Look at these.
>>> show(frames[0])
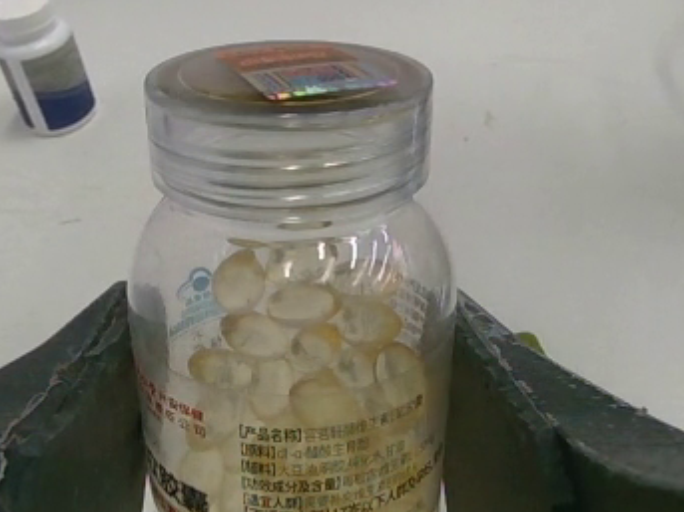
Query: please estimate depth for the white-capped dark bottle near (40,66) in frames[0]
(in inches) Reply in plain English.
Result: The depth is 18.6 inches.
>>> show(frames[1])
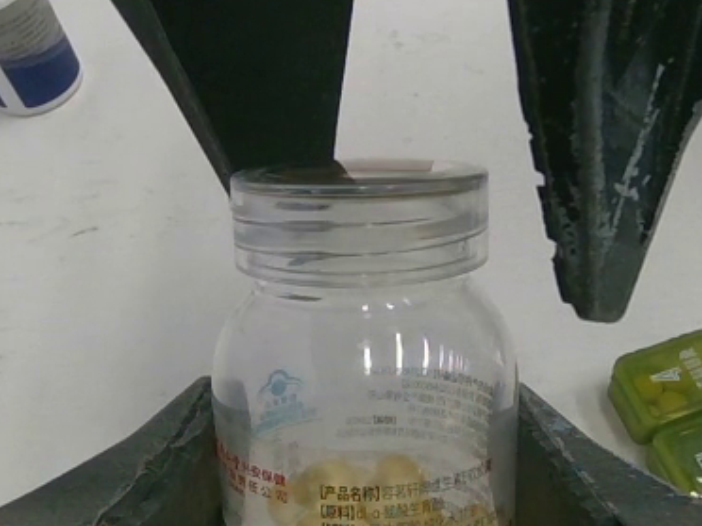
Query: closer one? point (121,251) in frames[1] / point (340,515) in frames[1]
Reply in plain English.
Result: The closer one is point (340,515) in frames[1].
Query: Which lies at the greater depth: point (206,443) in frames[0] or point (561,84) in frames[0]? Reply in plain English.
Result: I think point (561,84) in frames[0].
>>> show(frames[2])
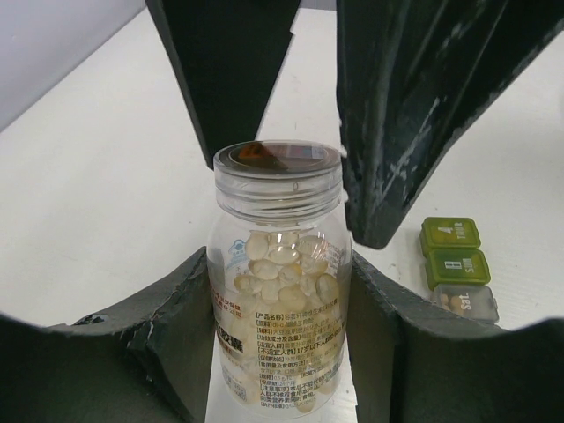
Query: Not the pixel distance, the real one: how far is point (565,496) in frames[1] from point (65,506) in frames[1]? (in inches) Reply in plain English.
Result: Roughly 2.3 inches in a straight line.
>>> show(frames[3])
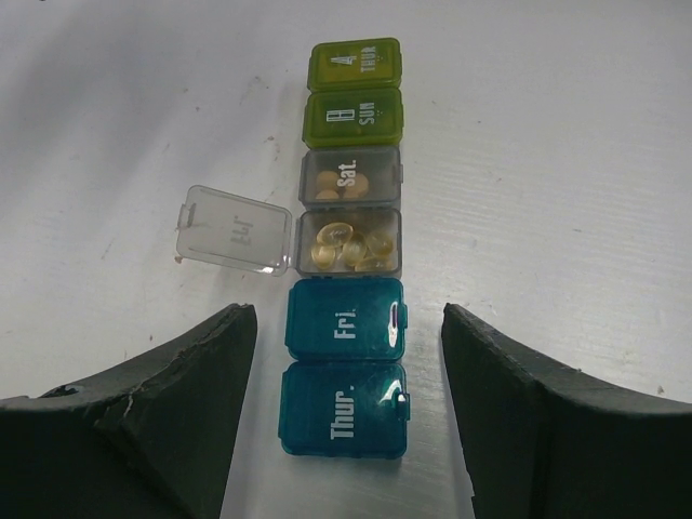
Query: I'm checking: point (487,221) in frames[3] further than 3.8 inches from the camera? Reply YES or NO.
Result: YES.
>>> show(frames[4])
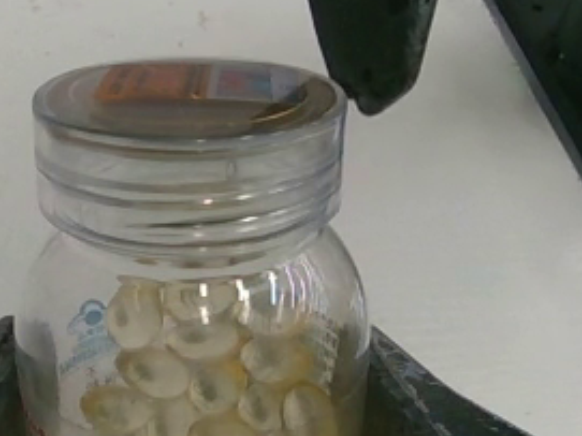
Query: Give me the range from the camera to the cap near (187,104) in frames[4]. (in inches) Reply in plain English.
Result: 4.0 inches, roughly.
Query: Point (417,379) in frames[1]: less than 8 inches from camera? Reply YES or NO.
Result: YES.
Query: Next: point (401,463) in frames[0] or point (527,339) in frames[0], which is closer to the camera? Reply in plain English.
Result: Point (401,463) in frames[0] is closest.
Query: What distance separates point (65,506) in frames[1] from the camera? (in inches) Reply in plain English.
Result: Looks like 3.3 inches.
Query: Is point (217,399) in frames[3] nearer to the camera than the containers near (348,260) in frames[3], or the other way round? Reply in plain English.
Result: Looks like point (217,399) in frames[3].
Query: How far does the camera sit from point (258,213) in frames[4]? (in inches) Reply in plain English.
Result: Estimated at 3.8 inches.
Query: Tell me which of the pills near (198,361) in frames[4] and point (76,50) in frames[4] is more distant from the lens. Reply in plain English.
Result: Point (76,50) in frames[4] is more distant.
